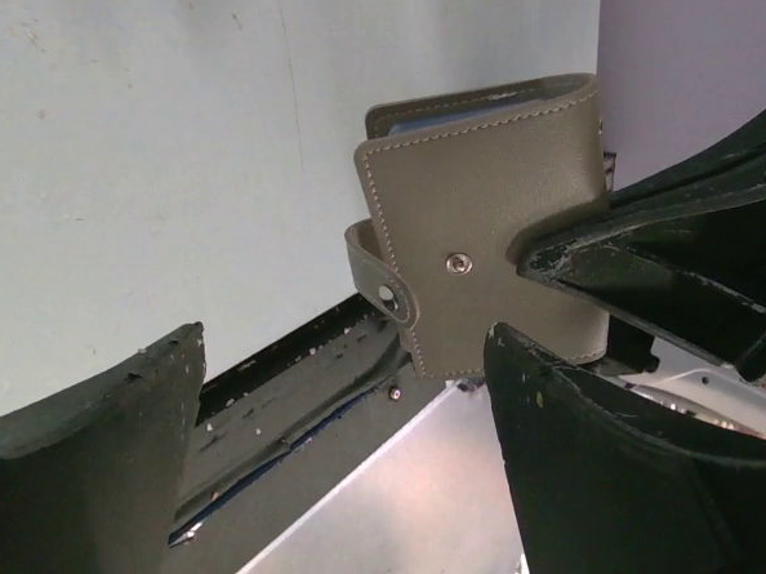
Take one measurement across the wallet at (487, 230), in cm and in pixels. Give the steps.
True size ≈ 8.1 cm
Endpoints: (348, 246), (584, 219)
Size in the image = sqrt((584 - 348)^2 + (246 - 219)^2) = 238 px
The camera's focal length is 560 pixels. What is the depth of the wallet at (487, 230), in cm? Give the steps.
Distance = focal length * true size / size in the image = 560 * 8.1 / 238 = 19.1 cm
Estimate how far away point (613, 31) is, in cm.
61.9
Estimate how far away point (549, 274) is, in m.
0.190
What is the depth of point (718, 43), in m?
0.559
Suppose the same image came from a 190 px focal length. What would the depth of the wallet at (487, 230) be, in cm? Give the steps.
Distance = focal length * true size / size in the image = 190 * 8.1 / 238 = 6.5 cm
